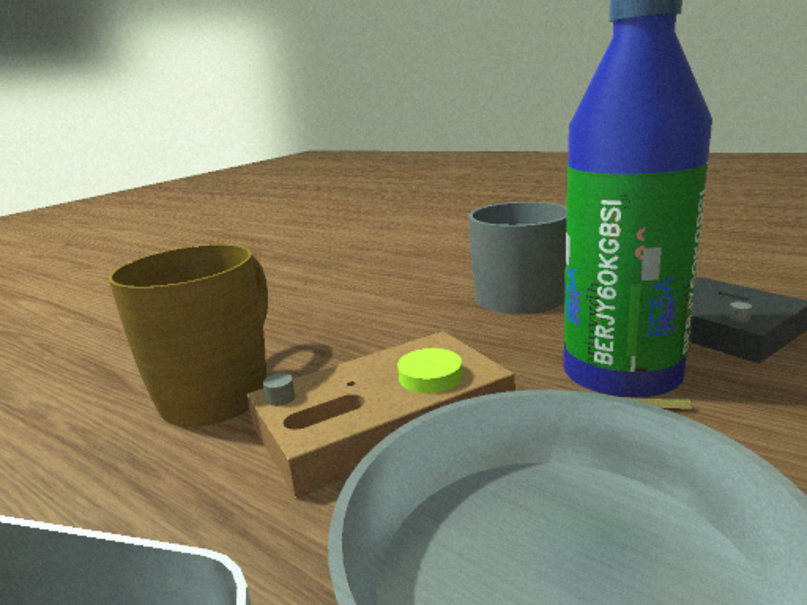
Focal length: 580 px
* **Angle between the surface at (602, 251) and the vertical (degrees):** 0 degrees
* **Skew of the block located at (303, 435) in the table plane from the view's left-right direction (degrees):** 29 degrees
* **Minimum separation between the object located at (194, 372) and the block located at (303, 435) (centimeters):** 1.4 cm
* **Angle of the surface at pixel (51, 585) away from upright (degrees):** 0 degrees
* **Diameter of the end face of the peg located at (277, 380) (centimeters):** 1.4 cm
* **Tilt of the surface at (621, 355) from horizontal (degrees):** 90 degrees
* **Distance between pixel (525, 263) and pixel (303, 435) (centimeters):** 20.3 cm
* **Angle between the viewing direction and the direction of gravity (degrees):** 68 degrees
